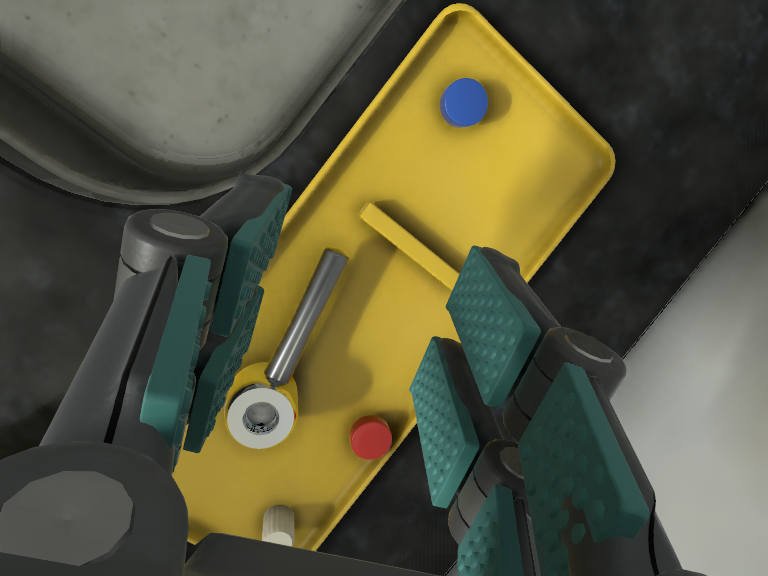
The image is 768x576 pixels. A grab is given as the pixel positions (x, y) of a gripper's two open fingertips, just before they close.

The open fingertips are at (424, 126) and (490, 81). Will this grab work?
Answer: Yes

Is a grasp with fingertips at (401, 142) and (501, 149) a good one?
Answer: No

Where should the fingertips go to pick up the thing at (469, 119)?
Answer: [[441, 57], [472, 151]]

